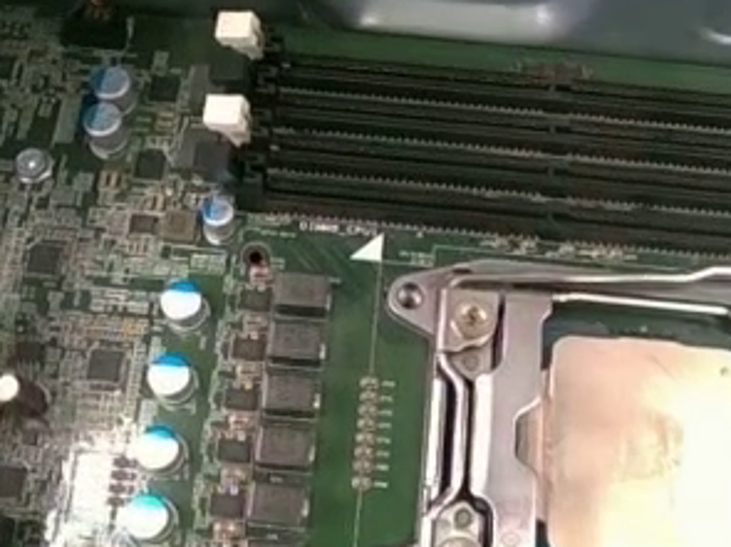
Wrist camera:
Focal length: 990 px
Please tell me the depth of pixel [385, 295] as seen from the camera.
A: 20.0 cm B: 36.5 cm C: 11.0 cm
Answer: A: 20.0 cm
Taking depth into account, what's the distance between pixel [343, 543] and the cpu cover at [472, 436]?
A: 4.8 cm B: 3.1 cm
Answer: B: 3.1 cm
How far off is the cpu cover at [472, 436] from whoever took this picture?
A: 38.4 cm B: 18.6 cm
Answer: B: 18.6 cm
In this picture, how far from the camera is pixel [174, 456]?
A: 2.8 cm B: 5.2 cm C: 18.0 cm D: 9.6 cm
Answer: C: 18.0 cm
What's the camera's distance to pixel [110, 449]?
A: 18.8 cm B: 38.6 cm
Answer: A: 18.8 cm
